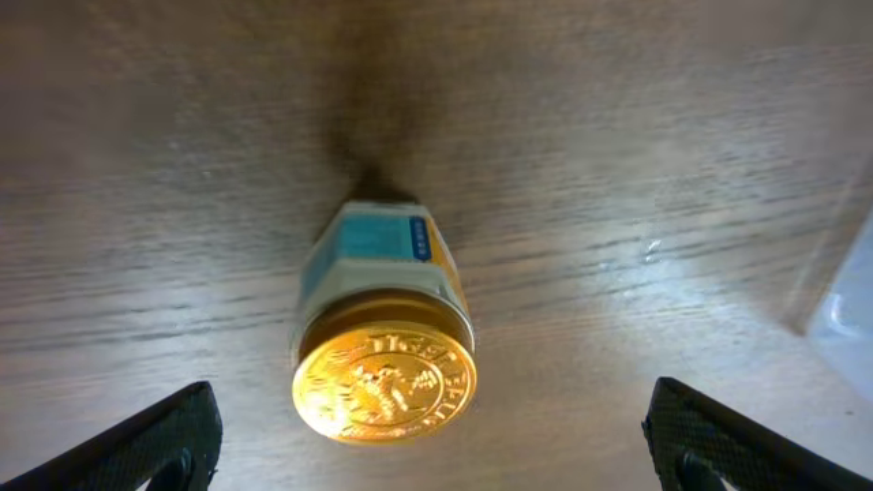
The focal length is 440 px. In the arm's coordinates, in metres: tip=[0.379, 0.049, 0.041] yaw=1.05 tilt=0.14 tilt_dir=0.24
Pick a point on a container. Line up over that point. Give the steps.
Container: pixel (383, 386)
Spot straight below the gripper: (433, 400)
Error right in the image ≈ -0.010 m
Error up in the image ≈ 0.006 m
Image right, in the arm's axes = (cos(yaw), sin(yaw)) = (cos(1.05), sin(1.05)) = (0.498, 0.867)
Image up, in the arm's axes = (-sin(yaw), cos(yaw)) = (-0.867, 0.498)
Move = error right * image right + error up * image up = -0.010 * (0.498, 0.867) + 0.006 * (-0.867, 0.498) = (-0.010, -0.006) m
Goal = tip + move = (0.379, 0.049) + (-0.010, -0.006) = (0.369, 0.043) m
Distance to move = sqrt((-0.010)^2 + (-0.006)^2) = 0.012 m
Lined up before the move (within 0.02 m)? 0.012 < 0.02, so yes
